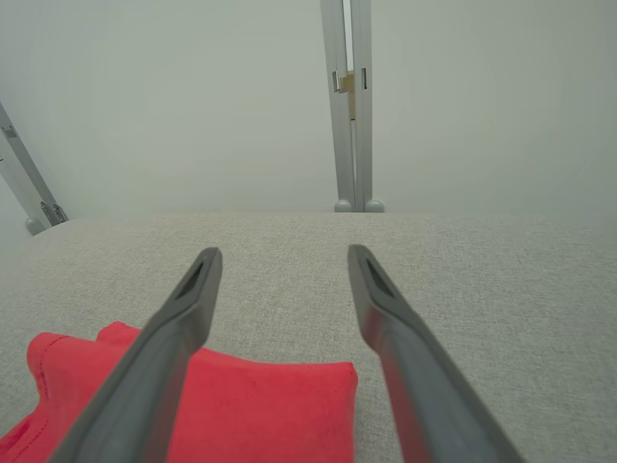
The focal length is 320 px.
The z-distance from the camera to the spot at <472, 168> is 62.5 cm.
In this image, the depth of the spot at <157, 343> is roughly 6.8 cm.
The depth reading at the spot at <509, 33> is 50.6 cm.
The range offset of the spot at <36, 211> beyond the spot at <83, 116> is 17.8 cm.
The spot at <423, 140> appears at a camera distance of 62.2 cm.
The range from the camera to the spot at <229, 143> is 72.3 cm.
